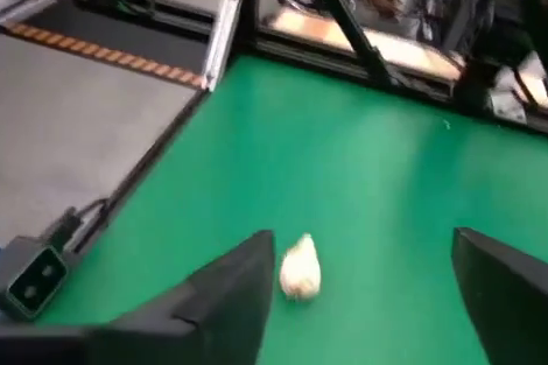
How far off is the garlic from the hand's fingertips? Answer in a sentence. The garlic sits 23.6 centimetres from the gripper's fingertips.
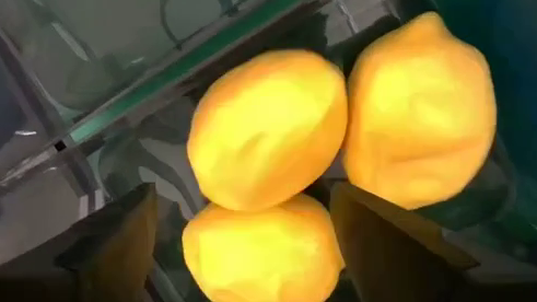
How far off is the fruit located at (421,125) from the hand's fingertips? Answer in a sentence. The fruit located at (421,125) sits 6.1 centimetres from the gripper's fingertips.
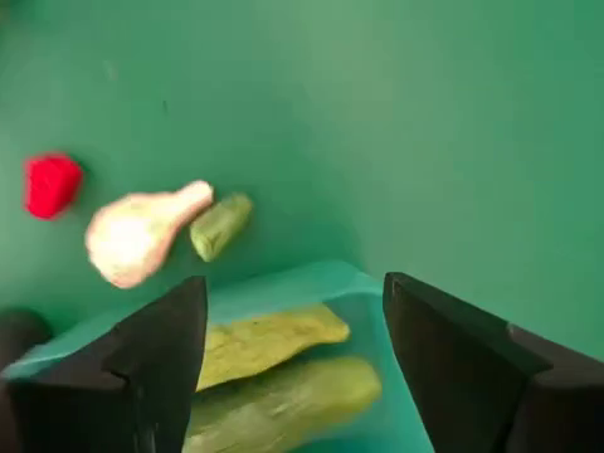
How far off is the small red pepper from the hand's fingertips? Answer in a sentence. The small red pepper sits 16.0 centimetres from the gripper's fingertips.
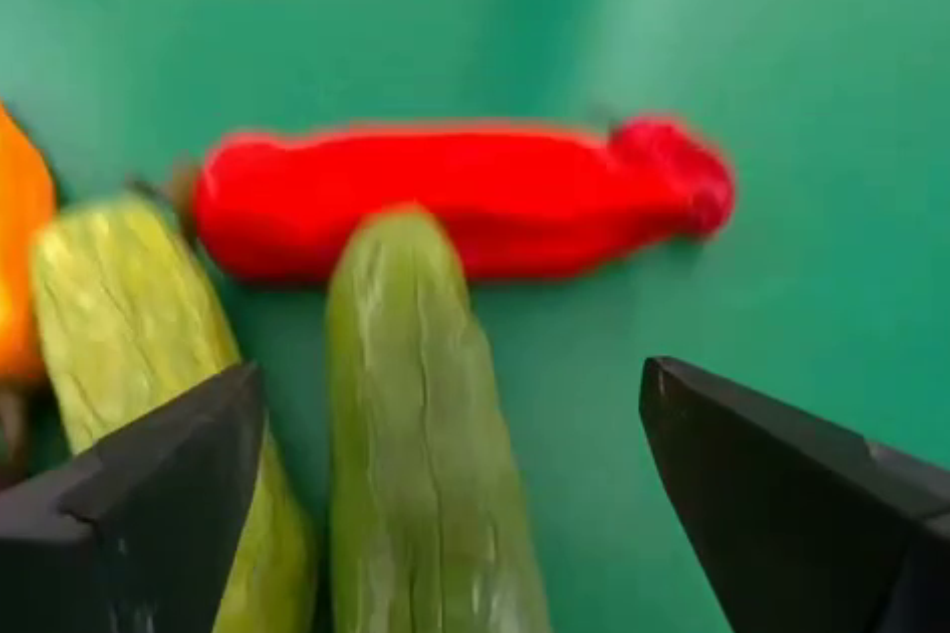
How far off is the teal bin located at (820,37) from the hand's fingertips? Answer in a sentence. The teal bin sits 19.1 centimetres from the gripper's fingertips.
